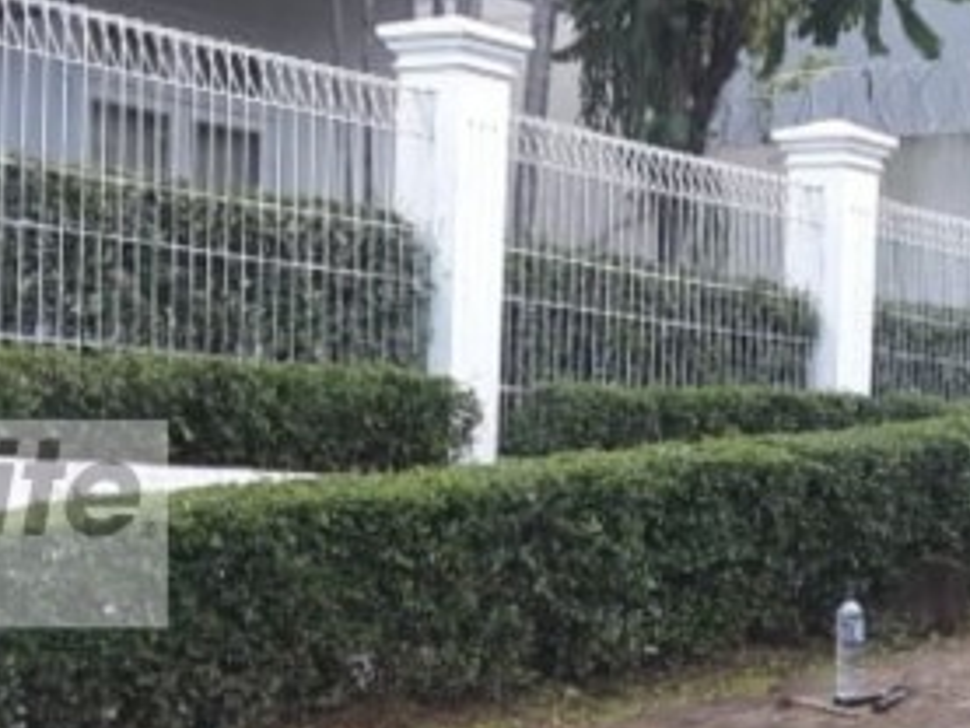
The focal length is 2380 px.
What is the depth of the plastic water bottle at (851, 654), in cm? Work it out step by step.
Edge pixels: (851, 592), (851, 704)
Physical size ≈ 39.2 cm
Size in the image = 704 − 592 = 112 px
Depth = focal length × physical size ÷ size in the image = 2380 × 39.2 ÷ 112 = 833.0 cm
